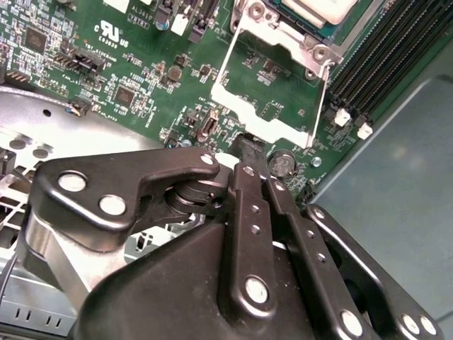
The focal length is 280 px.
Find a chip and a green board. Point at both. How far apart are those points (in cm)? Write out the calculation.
Chip: pixel (35, 39), depth ≈ 16.6 cm
Green board: pixel (280, 93), depth ≈ 18.9 cm
Difference across the image ≈ 15.4 cm
Depth difference = 18.9 - 16.6 = 2.3 cm
Total distance = √(difference across the image² + depth difference²) = √(15.4² + 2.3²) = 15.6 cm
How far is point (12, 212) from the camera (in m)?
0.176
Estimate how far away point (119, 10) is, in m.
0.160
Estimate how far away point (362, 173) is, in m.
0.197
